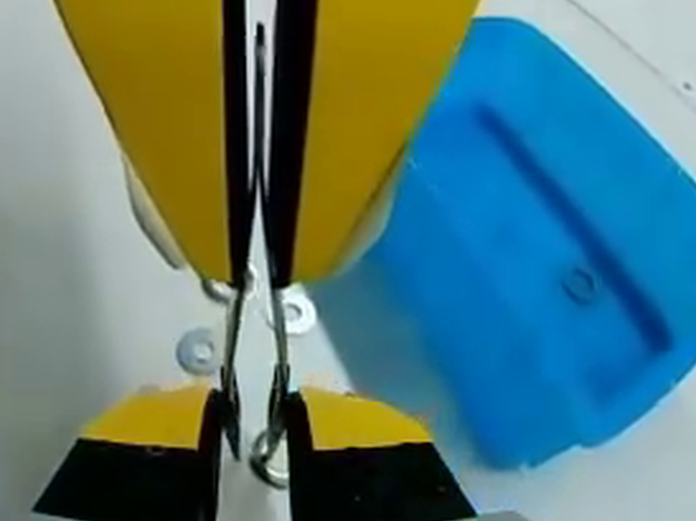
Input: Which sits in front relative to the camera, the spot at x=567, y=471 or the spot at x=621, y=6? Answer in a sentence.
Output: In the comparison between the spot at x=567, y=471 and the spot at x=621, y=6, the closer to the camera is the spot at x=567, y=471.
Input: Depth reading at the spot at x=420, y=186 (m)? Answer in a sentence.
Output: In this image, the depth of the spot at x=420, y=186 is roughly 0.155m.
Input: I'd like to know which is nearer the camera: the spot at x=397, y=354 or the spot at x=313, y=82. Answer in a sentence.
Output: Depth-wise, of the spot at x=397, y=354 and the spot at x=313, y=82, the nearer is the spot at x=313, y=82.
